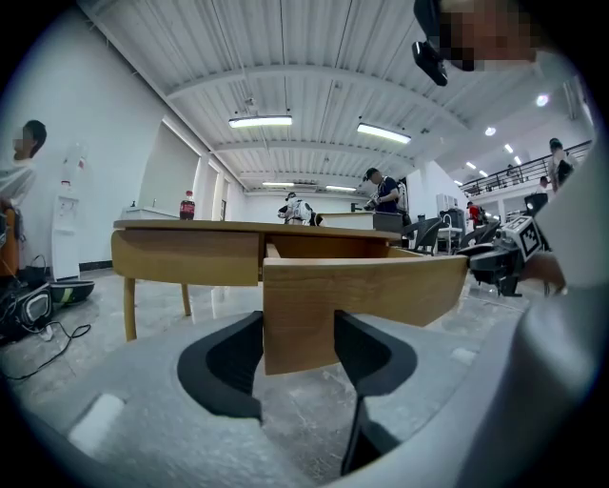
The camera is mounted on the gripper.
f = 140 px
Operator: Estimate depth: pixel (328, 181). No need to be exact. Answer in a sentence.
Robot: Pixel (328, 181) sits about 5.2 m away.
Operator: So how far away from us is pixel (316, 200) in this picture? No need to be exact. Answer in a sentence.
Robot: I'd estimate 5.9 m.
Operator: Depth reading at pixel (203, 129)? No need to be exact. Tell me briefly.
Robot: Depth: 2.4 m.
